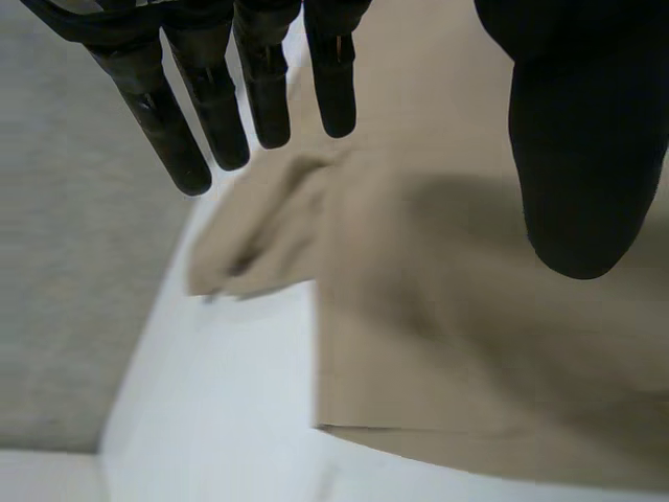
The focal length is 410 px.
> How far off is the spot at (209, 192) from whoever took this picture?
1: 1.187 m
2: 0.725 m
2: 0.725 m
> Depth of the spot at (174, 483) from the viewer?
1: 0.854 m
2: 0.430 m
3: 3.377 m
4: 1.699 m
2: 0.430 m
> Camera-to-spot at (132, 243) range?
1: 1.387 m
2: 0.709 m
2: 0.709 m
> What's the 3D distance the spot at (482, 62) to the spot at (174, 483)?
1: 1.595 m
2: 0.489 m
3: 0.883 m
2: 0.489 m
